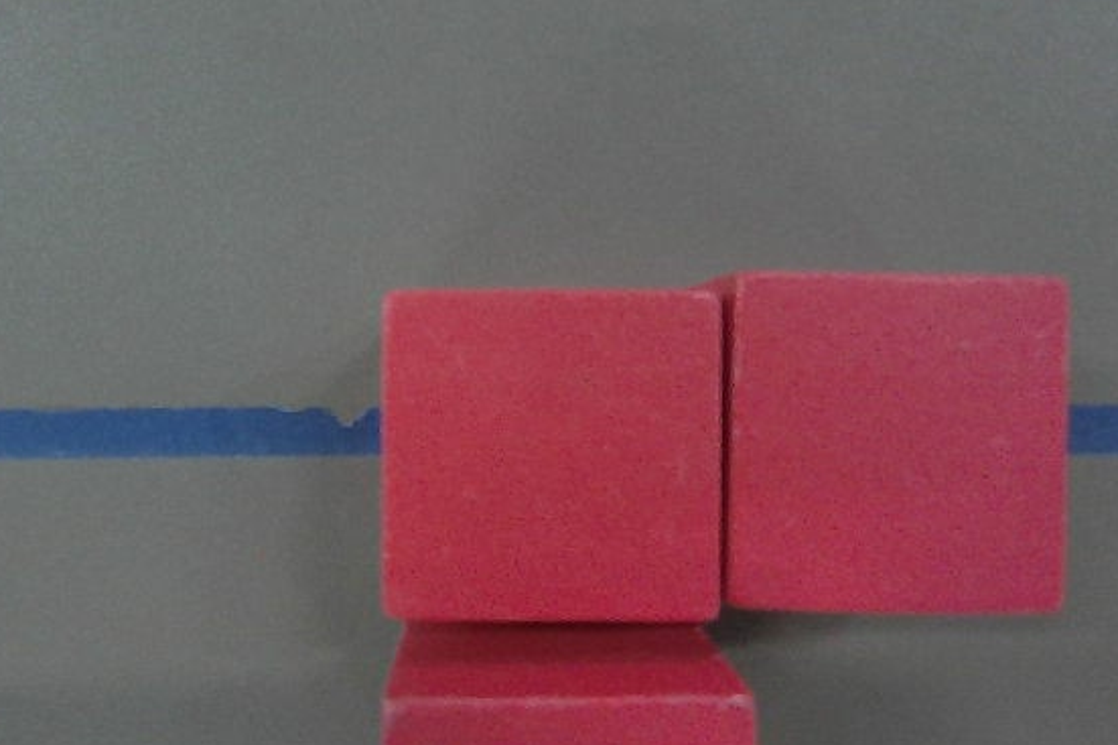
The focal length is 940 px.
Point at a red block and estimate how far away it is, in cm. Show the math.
Location: (895, 402)
Edge pixels: (729, 442), (1066, 442)
Size in pixels = 1066 - 729 = 337 px
Physical size ≈ 5.2 cm
Distance = focal length · physical size / size in pixels = 940 · 5.2 / 337 = 14.5 cm
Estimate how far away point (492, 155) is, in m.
0.190
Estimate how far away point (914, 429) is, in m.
0.142
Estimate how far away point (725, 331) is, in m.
0.145
